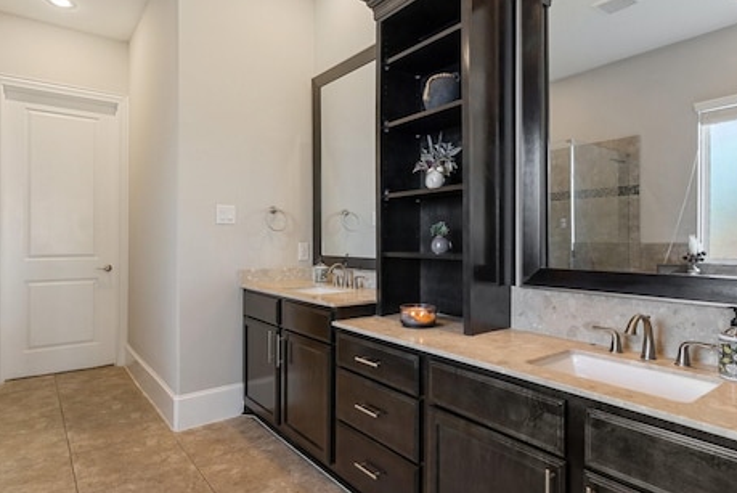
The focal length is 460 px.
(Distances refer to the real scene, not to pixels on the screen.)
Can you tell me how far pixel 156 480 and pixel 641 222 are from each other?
2.47 metres

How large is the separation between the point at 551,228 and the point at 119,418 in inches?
117

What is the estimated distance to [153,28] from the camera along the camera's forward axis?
11.6 feet

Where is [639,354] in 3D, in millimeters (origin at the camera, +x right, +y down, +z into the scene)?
(952, 377, 1610)

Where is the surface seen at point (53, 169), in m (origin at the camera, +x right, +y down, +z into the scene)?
(-2.76, -0.68, 4.12)

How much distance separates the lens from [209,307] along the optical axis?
3.05 m

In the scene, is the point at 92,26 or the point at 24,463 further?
the point at 92,26

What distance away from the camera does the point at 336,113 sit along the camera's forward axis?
3.24 m

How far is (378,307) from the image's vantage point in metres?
2.34

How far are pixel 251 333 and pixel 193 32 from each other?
6.44 ft

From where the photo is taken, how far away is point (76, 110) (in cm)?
420

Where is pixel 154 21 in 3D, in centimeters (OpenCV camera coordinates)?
(-159, -167, 348)

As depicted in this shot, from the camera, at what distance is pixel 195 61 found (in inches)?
118

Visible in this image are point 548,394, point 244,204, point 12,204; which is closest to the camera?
point 548,394

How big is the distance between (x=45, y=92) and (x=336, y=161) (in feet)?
9.00

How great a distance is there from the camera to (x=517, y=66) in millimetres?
2005

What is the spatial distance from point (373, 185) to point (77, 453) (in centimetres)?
227

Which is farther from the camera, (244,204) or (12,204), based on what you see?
(12,204)

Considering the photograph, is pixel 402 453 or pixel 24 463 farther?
pixel 24 463

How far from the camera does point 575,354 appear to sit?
5.50ft

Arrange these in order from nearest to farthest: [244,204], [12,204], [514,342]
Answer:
[514,342] < [244,204] < [12,204]

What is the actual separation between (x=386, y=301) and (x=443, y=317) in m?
0.30

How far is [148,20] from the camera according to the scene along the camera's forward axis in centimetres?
367
